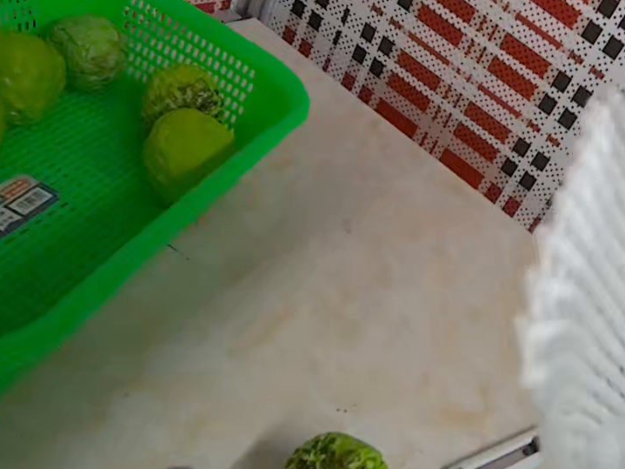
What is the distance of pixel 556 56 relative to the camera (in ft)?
2.122

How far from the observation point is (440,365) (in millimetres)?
526

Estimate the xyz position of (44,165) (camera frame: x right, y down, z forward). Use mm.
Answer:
(-200, -54, 540)

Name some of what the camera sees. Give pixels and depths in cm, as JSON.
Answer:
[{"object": "green basket", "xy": [80, 299], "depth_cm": 36.3}]

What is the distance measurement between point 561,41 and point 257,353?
0.467m

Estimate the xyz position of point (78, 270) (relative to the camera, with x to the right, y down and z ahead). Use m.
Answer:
(-0.155, 0.020, 0.485)

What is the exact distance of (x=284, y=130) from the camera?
20.40 inches

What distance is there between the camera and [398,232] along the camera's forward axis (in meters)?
0.629

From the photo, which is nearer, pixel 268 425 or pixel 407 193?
pixel 268 425

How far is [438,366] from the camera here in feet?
1.724

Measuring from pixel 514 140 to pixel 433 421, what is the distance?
38.6 centimetres

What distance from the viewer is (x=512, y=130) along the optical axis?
2.366 ft

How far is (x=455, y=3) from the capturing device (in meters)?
0.696

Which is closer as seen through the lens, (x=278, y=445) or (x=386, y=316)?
(x=278, y=445)

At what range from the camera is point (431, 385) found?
0.510m

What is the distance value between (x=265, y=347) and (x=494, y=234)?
318 millimetres

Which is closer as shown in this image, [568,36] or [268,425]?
[268,425]

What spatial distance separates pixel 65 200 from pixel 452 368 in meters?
0.336
